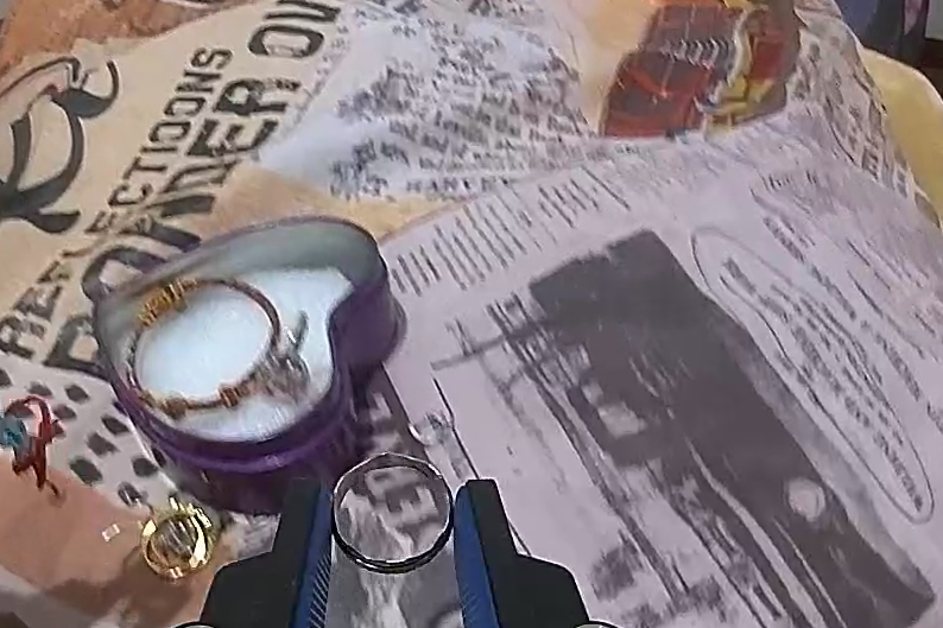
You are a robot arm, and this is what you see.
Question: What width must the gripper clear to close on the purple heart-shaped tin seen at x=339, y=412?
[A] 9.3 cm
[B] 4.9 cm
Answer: [A] 9.3 cm

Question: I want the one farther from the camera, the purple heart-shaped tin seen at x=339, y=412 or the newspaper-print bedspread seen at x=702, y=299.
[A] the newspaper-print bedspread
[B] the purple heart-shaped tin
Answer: [A] the newspaper-print bedspread

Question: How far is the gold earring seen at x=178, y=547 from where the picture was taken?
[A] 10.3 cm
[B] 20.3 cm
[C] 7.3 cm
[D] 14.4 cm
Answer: [B] 20.3 cm

